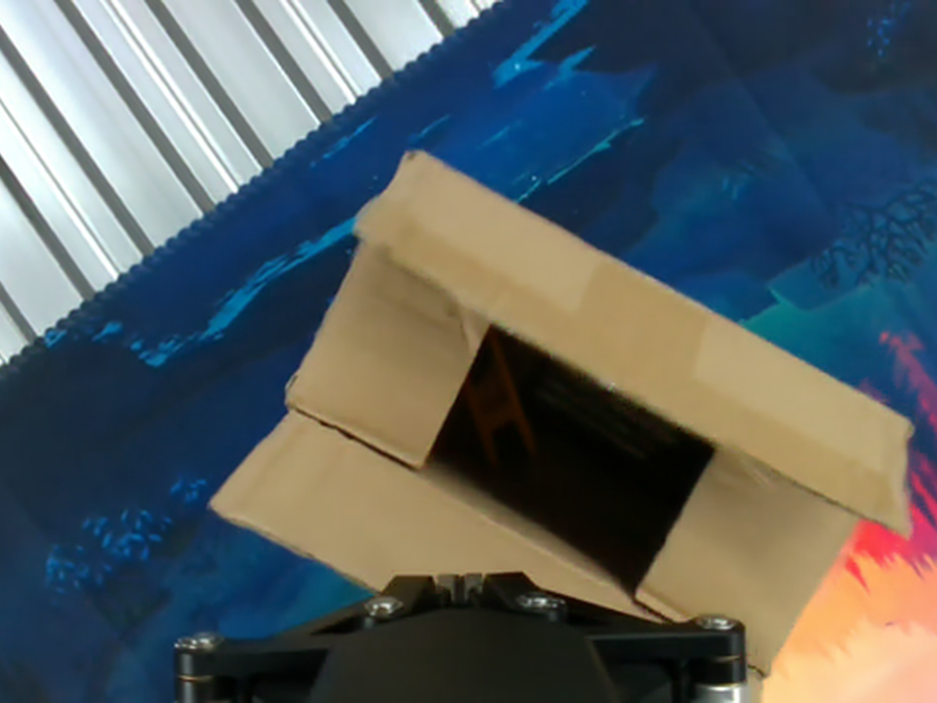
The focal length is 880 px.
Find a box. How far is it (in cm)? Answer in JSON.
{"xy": [547, 426], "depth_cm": 44.9}
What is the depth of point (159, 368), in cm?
47.2
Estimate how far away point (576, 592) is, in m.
0.323
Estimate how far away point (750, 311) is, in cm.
46.2
